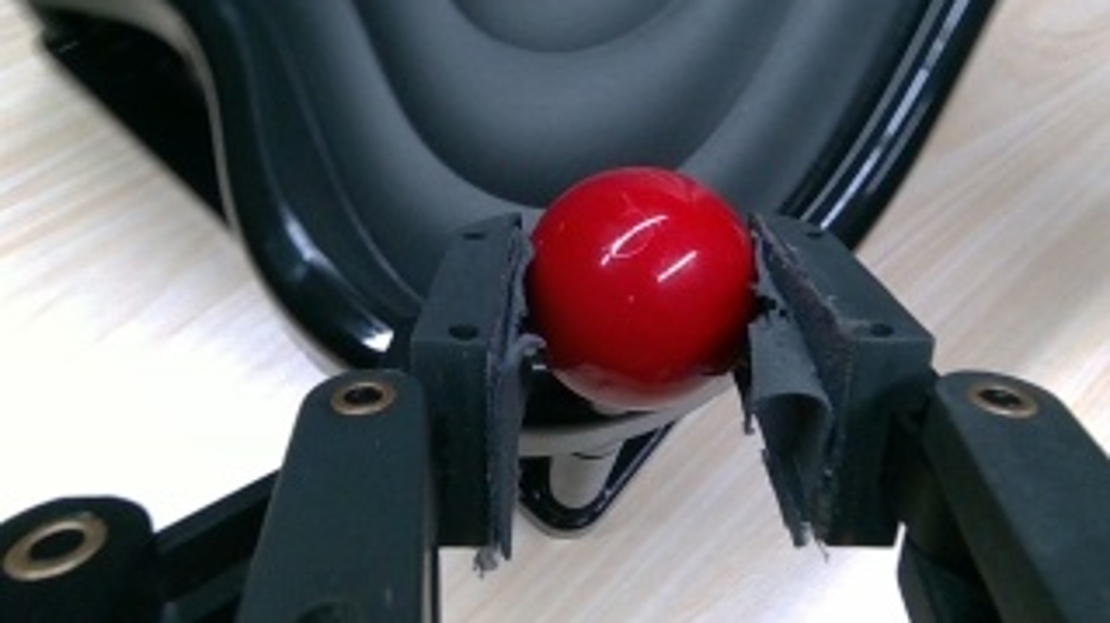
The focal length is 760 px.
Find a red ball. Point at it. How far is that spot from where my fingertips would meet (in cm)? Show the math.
Where the fingertips would meet: pixel (633, 290), depth ≈ 11.4 cm
Red ball: pixel (641, 287), depth ≈ 8.9 cm
Ahead = object depth - fingertip depth = 8.9 - 11.4 = -2.5 cm
Right of the fingertips ≈ -0.1 cm
Down from the fingertips ≈ -0.2 cm
Distance = √(ahead² + right² + down²) = √((-2.5)² + (-0.1)² + (-0.2)²) = 2.5 cm
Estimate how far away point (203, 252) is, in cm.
25.3
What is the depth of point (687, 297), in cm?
9.0
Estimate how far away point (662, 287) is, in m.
0.090
